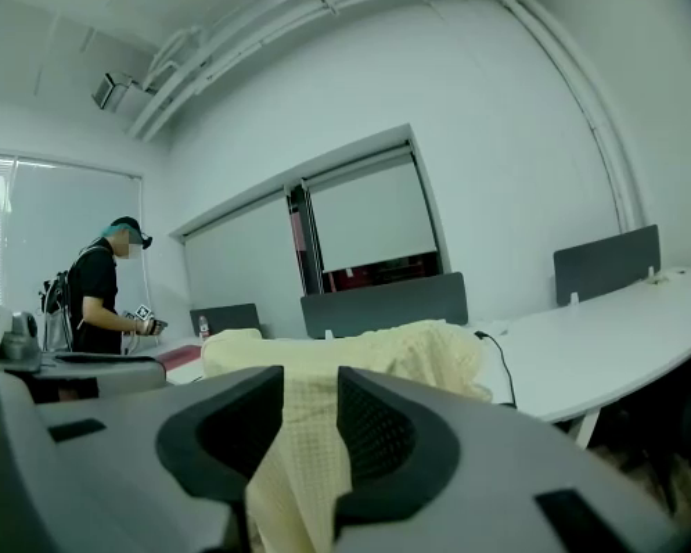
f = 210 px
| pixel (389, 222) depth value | 1.19 meters. |
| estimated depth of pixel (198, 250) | 1.62 meters. |
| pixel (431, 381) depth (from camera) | 0.16 meters. |
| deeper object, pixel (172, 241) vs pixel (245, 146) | Pixel (172, 241). |
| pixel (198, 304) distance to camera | 1.68 meters. |
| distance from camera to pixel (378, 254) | 1.23 meters. |
